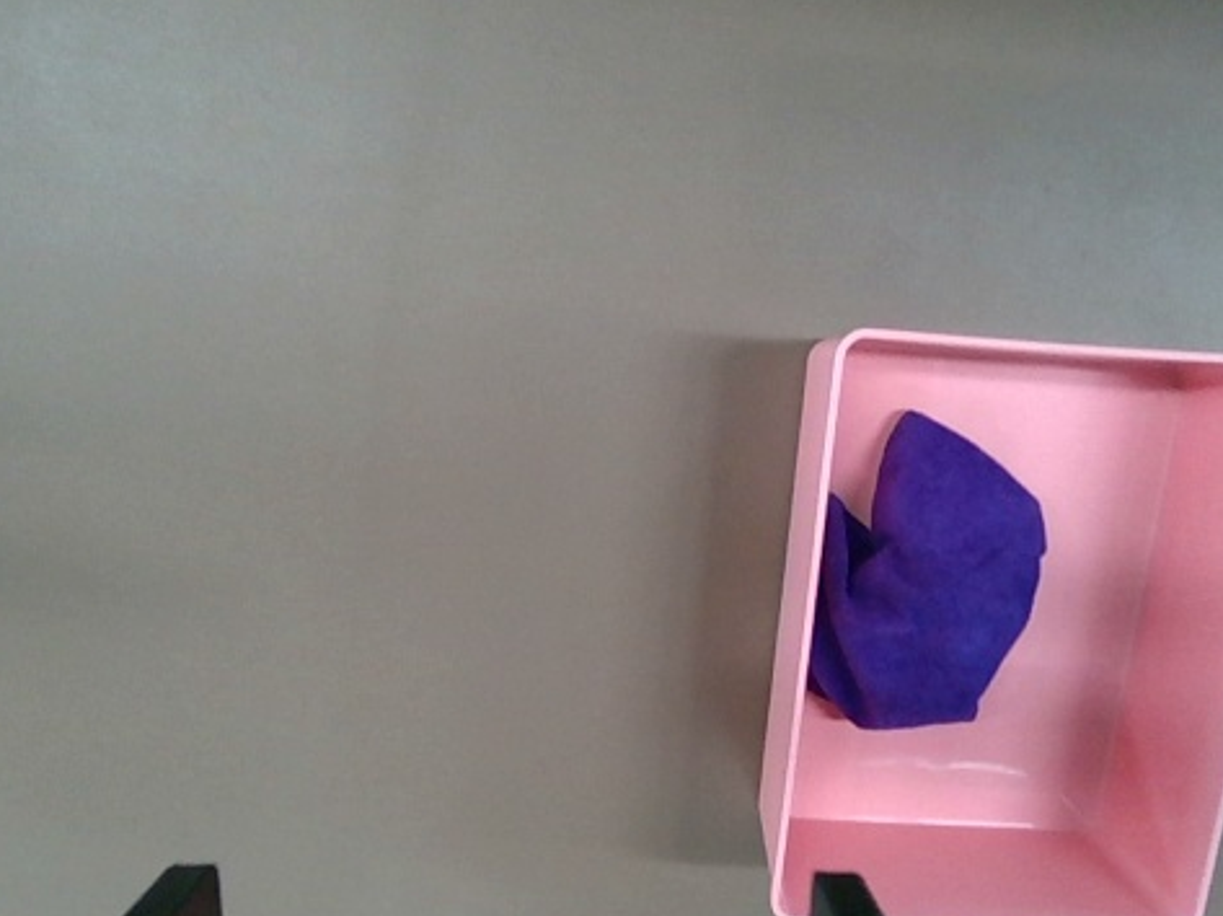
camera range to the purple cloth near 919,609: 545mm
